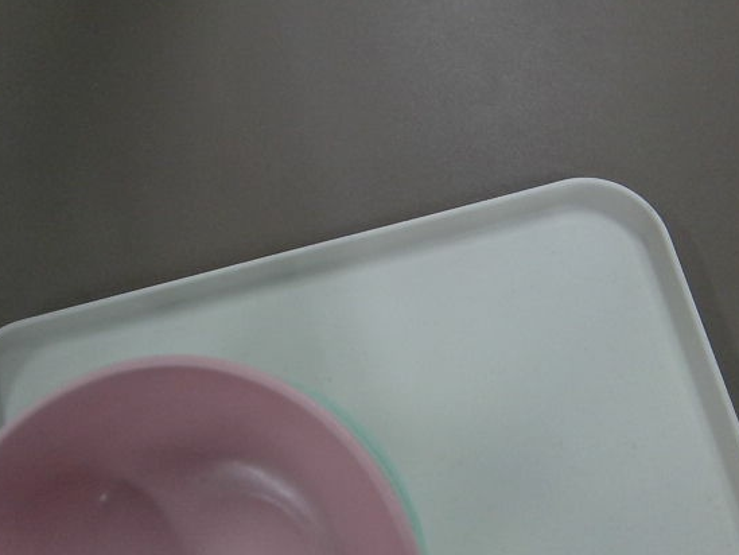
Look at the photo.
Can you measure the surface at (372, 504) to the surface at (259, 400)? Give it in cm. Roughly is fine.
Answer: 5 cm
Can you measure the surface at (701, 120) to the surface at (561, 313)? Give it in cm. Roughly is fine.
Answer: 11 cm
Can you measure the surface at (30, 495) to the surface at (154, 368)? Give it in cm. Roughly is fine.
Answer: 6 cm
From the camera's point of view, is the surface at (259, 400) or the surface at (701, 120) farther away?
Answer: the surface at (701, 120)
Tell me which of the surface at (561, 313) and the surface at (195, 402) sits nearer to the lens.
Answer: the surface at (195, 402)
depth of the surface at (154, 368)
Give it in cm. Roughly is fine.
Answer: 19 cm
